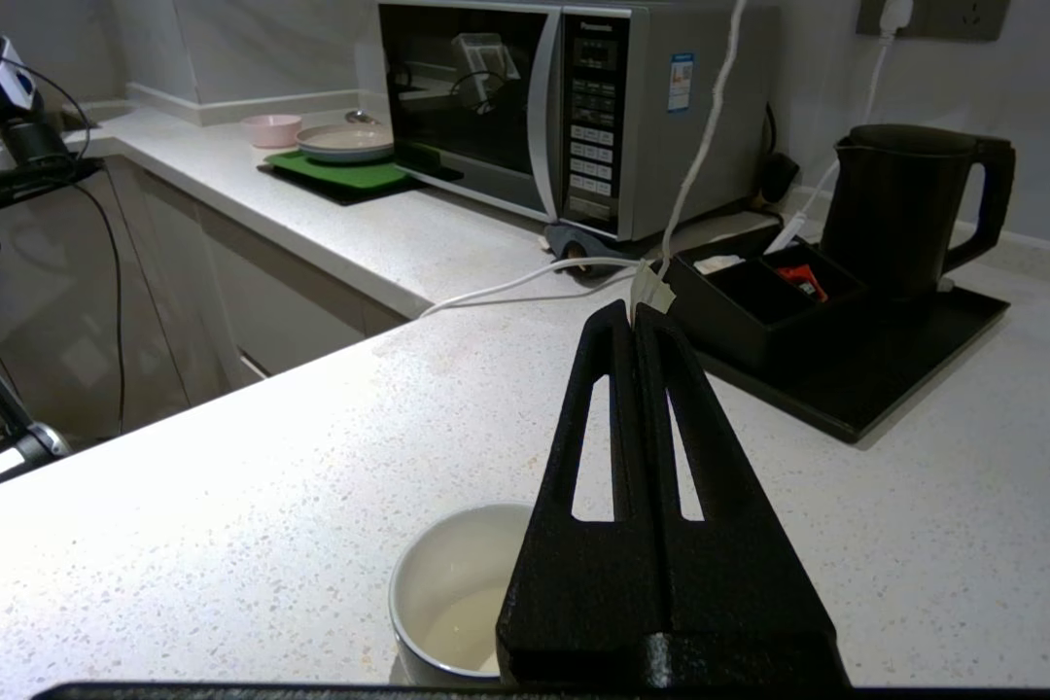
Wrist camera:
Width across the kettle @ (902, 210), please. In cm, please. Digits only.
16.5

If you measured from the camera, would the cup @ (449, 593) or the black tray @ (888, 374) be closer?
cup

